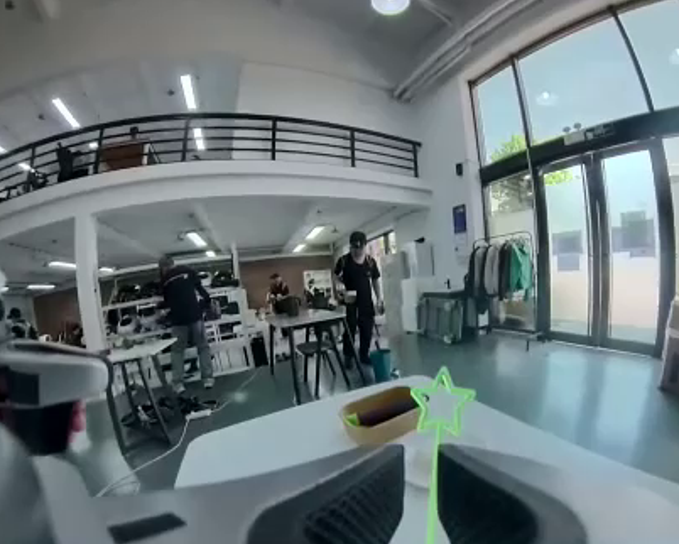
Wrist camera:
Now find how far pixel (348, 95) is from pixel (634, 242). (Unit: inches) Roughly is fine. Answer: Somewhere around 205 inches.
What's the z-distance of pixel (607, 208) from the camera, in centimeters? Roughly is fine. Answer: Depth: 201 centimeters.
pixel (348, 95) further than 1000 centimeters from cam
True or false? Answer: false
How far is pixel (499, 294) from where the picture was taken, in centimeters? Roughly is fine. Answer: I'd say 294 centimeters.
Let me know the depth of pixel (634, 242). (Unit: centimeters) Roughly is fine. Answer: It's roughly 170 centimeters from the lens.
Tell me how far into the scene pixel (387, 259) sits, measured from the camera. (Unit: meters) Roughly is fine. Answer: Its depth is about 5.45 meters.
